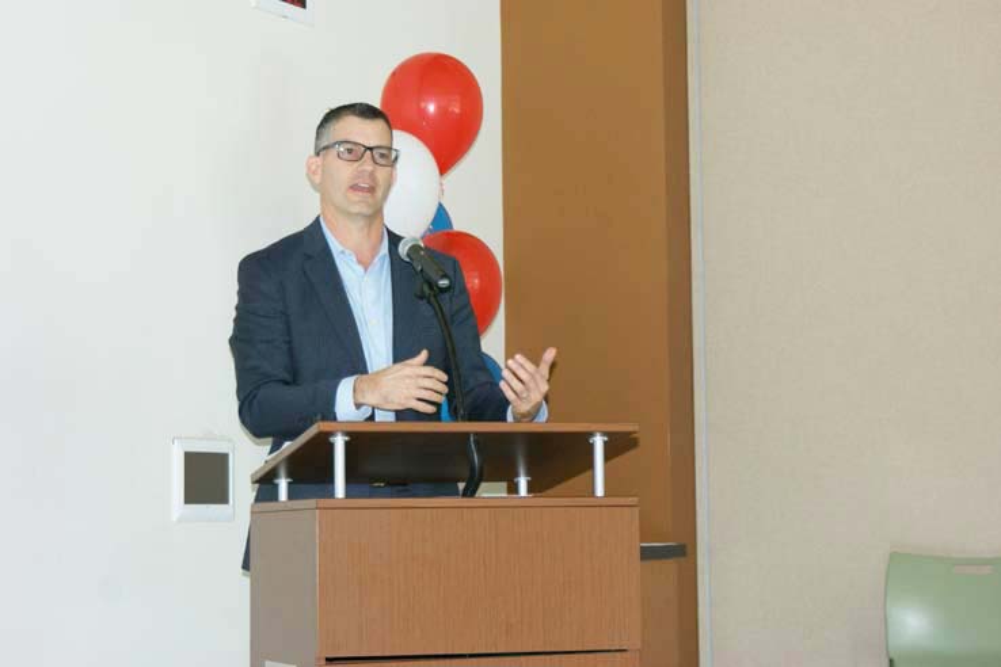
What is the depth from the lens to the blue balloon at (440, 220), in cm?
419.3
